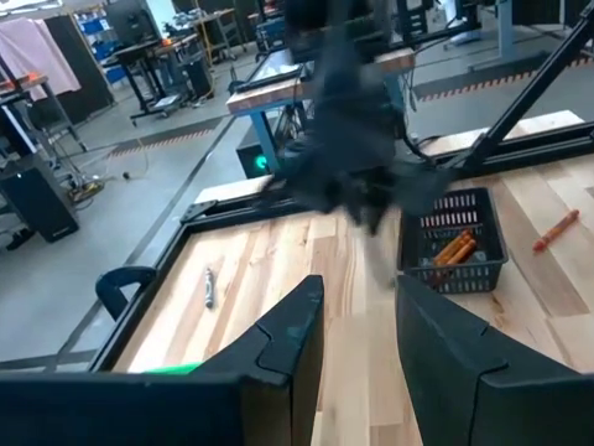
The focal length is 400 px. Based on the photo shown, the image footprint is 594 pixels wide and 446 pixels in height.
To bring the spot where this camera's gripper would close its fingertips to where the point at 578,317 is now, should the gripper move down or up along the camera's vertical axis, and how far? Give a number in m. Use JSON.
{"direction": "down", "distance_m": 0.071}

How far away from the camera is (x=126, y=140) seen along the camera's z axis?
5307 mm

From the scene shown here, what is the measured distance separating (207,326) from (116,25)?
569.0cm

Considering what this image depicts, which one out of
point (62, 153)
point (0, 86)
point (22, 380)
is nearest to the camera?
point (22, 380)

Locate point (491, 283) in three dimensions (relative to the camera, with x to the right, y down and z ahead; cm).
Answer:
(20.7, 6.4, 41.0)

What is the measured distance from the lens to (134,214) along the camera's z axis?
3274 millimetres

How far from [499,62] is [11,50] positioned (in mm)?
4941

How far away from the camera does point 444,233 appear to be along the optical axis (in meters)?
0.526

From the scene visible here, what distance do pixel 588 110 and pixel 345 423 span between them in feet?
9.445

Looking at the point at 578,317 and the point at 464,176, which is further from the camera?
the point at 464,176

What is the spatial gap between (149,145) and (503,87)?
3882 millimetres

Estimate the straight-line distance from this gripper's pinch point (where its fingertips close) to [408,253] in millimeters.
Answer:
381

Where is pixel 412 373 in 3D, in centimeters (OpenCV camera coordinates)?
(2.6, 3.3, 8.7)

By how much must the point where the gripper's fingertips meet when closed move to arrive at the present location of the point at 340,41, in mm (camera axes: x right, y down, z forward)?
(13, -149, 177)

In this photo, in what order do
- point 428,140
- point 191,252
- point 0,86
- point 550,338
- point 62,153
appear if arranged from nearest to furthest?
point 550,338 → point 191,252 → point 428,140 → point 0,86 → point 62,153

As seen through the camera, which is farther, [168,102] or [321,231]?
[168,102]

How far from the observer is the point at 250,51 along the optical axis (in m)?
5.732

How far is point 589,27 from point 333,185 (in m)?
0.442

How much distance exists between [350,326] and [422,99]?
341.2cm

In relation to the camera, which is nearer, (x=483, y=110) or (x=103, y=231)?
(x=483, y=110)

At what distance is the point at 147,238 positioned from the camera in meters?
2.852

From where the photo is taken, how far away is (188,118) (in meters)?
5.384

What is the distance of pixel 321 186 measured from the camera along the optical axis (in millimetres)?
338

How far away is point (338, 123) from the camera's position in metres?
0.266

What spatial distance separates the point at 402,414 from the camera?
1.121 ft

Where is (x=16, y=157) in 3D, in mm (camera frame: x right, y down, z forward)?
(-2591, -602, 3891)

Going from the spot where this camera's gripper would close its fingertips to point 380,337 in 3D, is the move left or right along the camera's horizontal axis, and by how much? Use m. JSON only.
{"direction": "right", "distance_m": 0.071}
